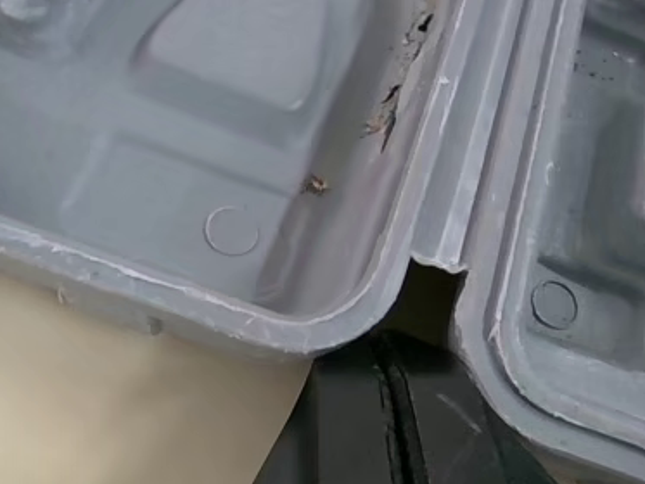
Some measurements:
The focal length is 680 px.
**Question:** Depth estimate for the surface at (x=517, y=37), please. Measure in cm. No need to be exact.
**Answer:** 10 centimeters.

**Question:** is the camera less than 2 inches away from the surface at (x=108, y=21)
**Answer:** No.

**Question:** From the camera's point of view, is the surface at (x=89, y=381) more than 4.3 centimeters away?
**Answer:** Yes.

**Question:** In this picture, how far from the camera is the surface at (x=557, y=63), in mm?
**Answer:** 97 millimeters.

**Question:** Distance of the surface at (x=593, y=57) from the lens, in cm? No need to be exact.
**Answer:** 13 centimeters.

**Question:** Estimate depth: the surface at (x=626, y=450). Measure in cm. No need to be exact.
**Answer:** 8 centimeters.

